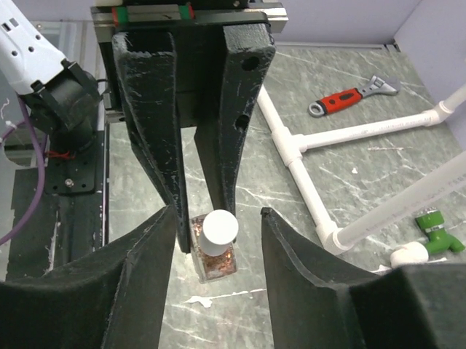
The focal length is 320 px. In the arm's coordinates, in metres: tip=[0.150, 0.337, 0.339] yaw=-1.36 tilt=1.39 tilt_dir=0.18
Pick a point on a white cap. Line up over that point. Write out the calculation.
White cap: pixel (219, 230)
Spot straight below the gripper: (186, 305)
Offset right in the picture: about 0.001 m
Offset up in the picture: about -0.011 m (as if seen from straight overhead; perspective puts the point's pixel above the landing spot)
Picture right, in the arm's axes = (cos(yaw), sin(yaw)) = (cos(-1.36), sin(-1.36)) = (0.209, -0.978)
Picture up, in the arm's axes = (-sin(yaw), cos(yaw)) = (0.978, 0.209)
Move = offset right * picture right + offset up * picture up = 0.001 * (0.209, -0.978) + (-0.011) * (0.978, 0.209) = (-0.011, -0.003) m
Target = tip + move = (0.150, 0.337) + (-0.011, -0.003) = (0.139, 0.334) m
Length of the move = sqrt((-0.011)^2 + (-0.003)^2) = 0.011 m
Lined up to begin with (within 0.02 m)? 0.011 < 0.02, so yes
